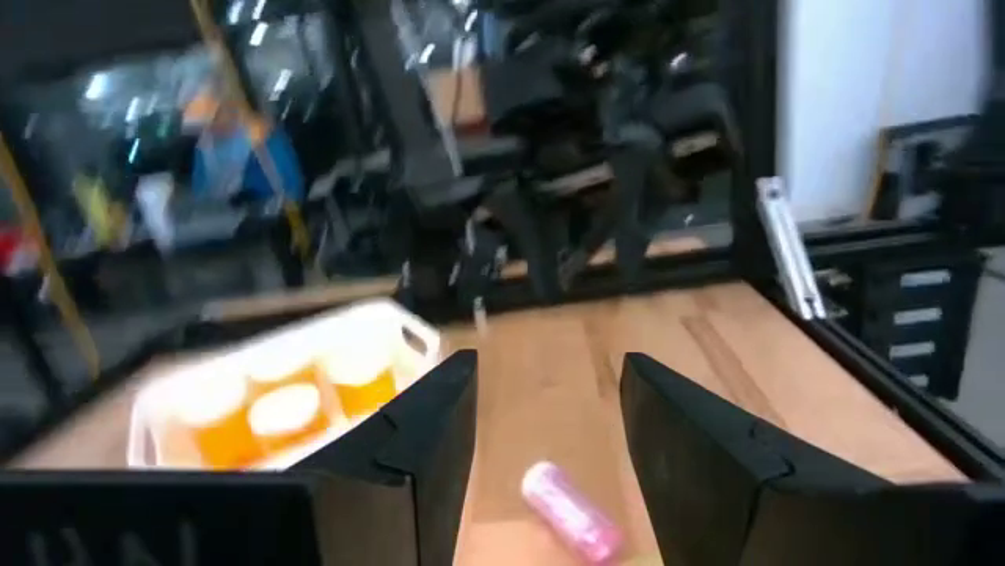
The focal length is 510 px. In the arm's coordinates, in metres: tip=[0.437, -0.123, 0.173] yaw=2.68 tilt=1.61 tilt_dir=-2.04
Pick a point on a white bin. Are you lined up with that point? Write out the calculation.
White bin: pixel (283, 400)
Where the gripper would land if lowered vertically: below the picture
Gap right in the picture ≈ -0.175 m
Gap up in the picture ≈ 0.202 m
Picture right, in the arm's axes = (cos(yaw), sin(yaw)) = (cos(2.68), sin(2.68)) = (-0.895, 0.445)
Picture up, in the arm's axes = (-sin(yaw), cos(yaw)) = (-0.445, -0.895)
Move = gap right × picture right + gap up × picture up = -0.175 × (-0.895, 0.445) + 0.202 × (-0.445, -0.895) = (0.067, -0.259) m
New position = tip + move = (0.437, -0.123) + (0.067, -0.259) = (0.504, -0.382) m
Length of the move = √(0.067² + (-0.259)²) = 0.268 m
Lined up (within 0.02 m)? 0.268 ≥ 0.02, so no
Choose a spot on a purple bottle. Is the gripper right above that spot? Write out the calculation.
Purple bottle: pixel (567, 507)
Where the gripper would land if lowered vertically: below the picture
Gap right in the picture ≈ 0.004 m
Gap up in the picture ≈ 0.134 m
Picture right, in the arm's axes = (cos(yaw), sin(yaw)) = (cos(2.68), sin(2.68)) = (-0.895, 0.445)
Picture up, in the arm's axes = (-sin(yaw), cos(yaw)) = (-0.445, -0.895)
Move = gap right × picture right + gap up × picture up = 0.004 × (-0.895, 0.445) + 0.134 × (-0.445, -0.895) = (-0.063, -0.118) m
New position = tip + move = (0.437, -0.123) + (-0.063, -0.118) = (0.374, -0.241) m
Length of the move = √((-0.063)² + (-0.118)²) = 0.134 m
Lined up (within 0.02 m)? 0.134 ≥ 0.02, so no
